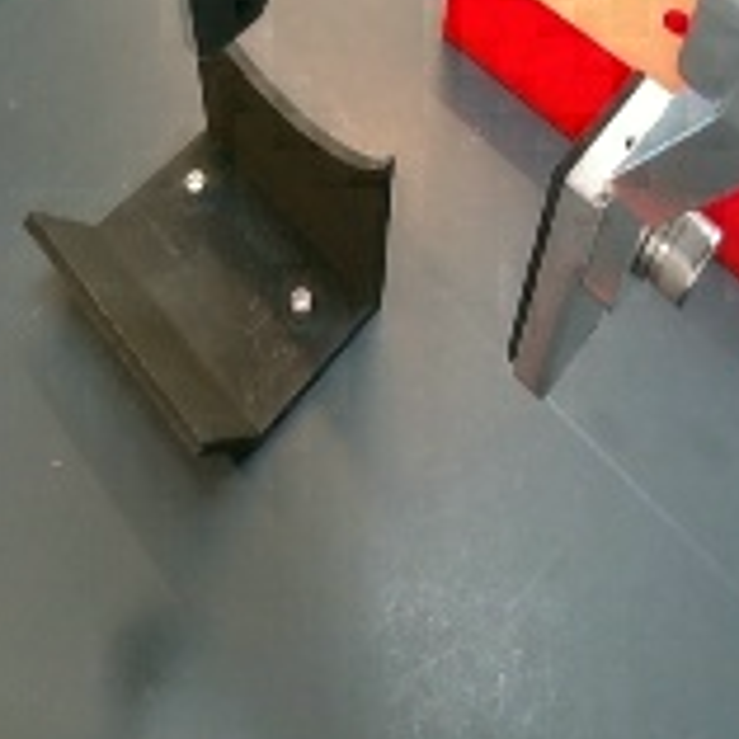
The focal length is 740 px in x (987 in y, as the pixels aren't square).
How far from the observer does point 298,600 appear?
0.953ft

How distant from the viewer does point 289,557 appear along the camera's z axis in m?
0.297

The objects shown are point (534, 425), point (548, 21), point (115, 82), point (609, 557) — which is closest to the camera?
point (609, 557)

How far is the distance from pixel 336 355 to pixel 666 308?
15.7cm

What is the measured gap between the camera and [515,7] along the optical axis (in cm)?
37.6

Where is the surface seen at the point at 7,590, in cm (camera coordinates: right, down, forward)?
(-14.2, 6.5, 28.5)

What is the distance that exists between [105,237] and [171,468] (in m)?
0.096

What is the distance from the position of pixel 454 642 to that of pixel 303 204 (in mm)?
157

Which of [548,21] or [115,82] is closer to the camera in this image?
[548,21]

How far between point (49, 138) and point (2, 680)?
21.0cm

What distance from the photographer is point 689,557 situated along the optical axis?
306mm

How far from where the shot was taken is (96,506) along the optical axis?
11.84 inches

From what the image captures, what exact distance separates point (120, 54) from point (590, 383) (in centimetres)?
28.7

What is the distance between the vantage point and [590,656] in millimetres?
288

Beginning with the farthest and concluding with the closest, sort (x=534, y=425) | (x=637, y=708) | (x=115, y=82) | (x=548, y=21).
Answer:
(x=115, y=82) → (x=548, y=21) → (x=534, y=425) → (x=637, y=708)

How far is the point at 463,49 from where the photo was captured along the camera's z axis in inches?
16.33

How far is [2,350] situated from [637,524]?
283 mm

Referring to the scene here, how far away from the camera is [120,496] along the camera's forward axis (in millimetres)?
303

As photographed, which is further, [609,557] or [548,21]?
[548,21]

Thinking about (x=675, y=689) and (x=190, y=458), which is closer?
(x=675, y=689)

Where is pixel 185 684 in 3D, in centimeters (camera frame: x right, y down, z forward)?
(-6.8, 8.8, 27.6)

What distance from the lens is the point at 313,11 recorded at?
1.396ft

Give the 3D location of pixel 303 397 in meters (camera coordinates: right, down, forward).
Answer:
(-0.029, 0.009, 0.325)
